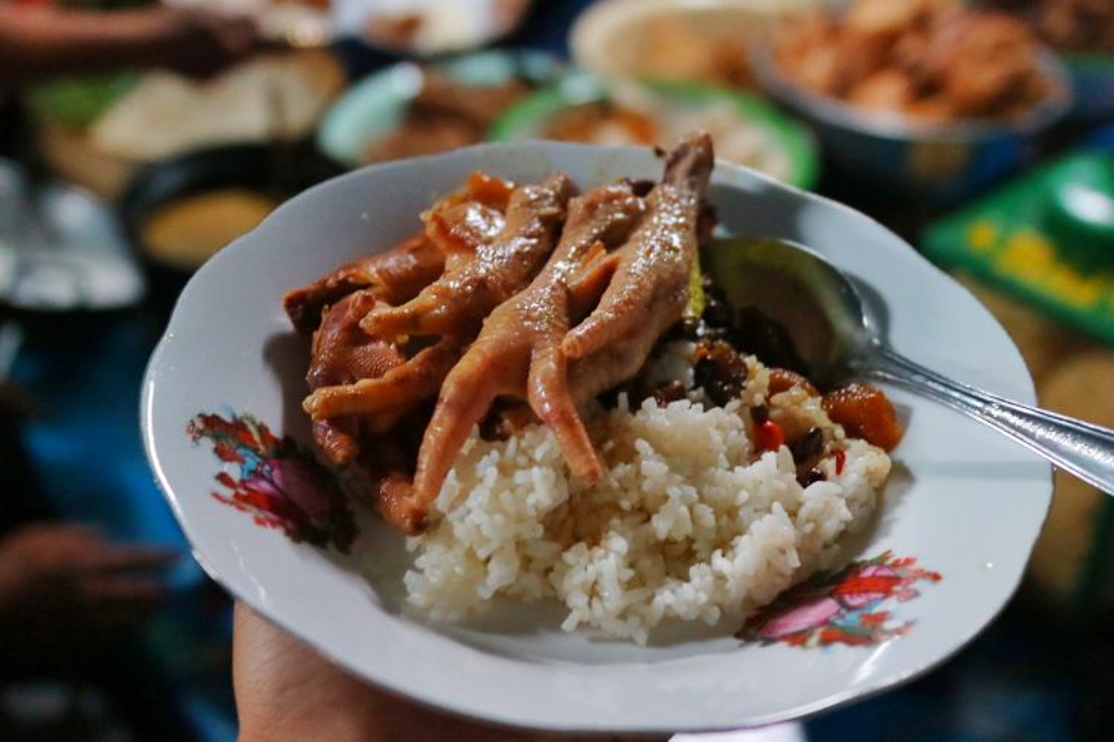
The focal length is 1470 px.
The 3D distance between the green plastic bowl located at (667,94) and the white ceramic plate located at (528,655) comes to 521 millimetres.
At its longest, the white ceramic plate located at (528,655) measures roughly 223 millimetres.
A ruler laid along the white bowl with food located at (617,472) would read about 235 millimetres.
